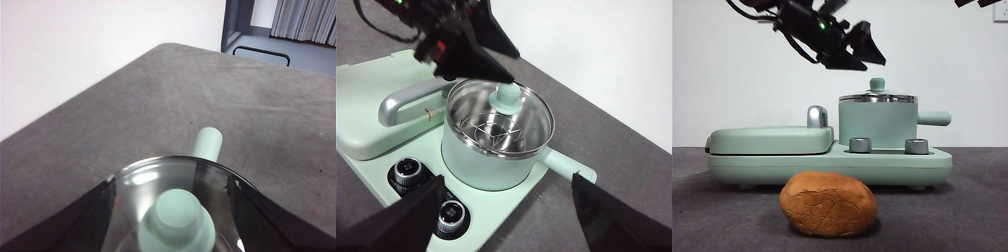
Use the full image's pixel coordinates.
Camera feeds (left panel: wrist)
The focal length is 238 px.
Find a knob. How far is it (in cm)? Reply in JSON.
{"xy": [177, 219], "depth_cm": 14.1}
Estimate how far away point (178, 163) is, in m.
0.229
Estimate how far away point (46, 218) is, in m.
0.335
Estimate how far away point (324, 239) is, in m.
0.068
